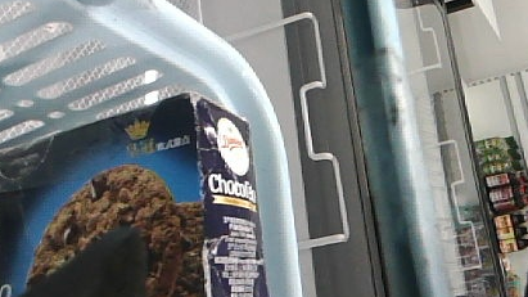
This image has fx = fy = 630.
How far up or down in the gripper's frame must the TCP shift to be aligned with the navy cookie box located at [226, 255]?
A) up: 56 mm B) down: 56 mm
B
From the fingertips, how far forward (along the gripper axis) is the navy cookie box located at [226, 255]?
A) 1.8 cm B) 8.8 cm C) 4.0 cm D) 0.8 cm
B
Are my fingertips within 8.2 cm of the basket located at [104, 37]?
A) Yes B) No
B
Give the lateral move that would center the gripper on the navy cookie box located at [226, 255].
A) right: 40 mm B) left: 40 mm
B
